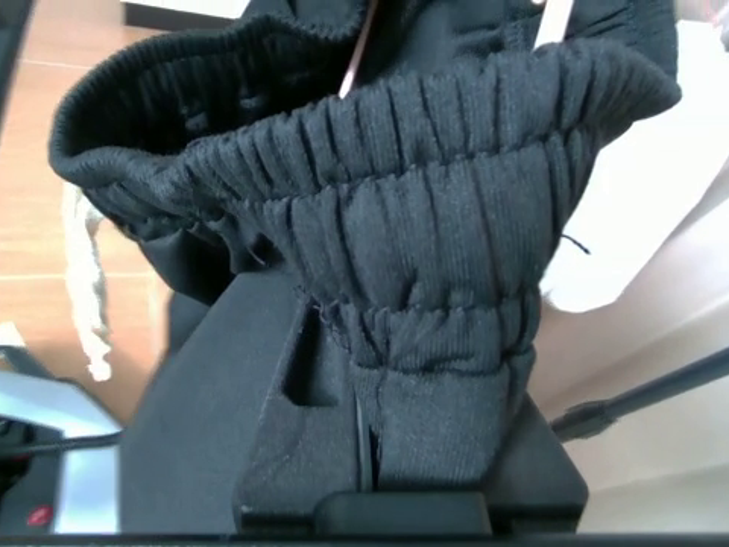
> Is the spot at (102,508) or the spot at (31,262) the nearer one? Use a full sentence.
Between the spot at (102,508) and the spot at (31,262), the one that comes first in depth is the spot at (102,508).
> What's the depth of the spot at (611,488) in this frame? Use a full sentence.
The spot at (611,488) appears at a camera distance of 108.2 centimeters.
> What's the camera depth reading for the spot at (145,357)? Use a full sentence.
From the lens, the spot at (145,357) is about 113.6 centimeters away.
> Which is nearer to us in this shot, the spot at (41,132) or the spot at (35,512)? Use a full sentence.
Looking at the spot at (41,132) and the spot at (35,512), the camera sits closer to the spot at (35,512).
> If I drew a straight line from the spot at (611,488) to the spot at (145,357), how long would it be? Use a full sentence.
The segment joining the spot at (611,488) and the spot at (145,357) has a length of 108.8 centimeters.
> Roughly how far is the spot at (35,512) from the spot at (102,508) in the actual scene? Use a full sentence.
The 3D distance between the spot at (35,512) and the spot at (102,508) comes to 10.1 centimeters.
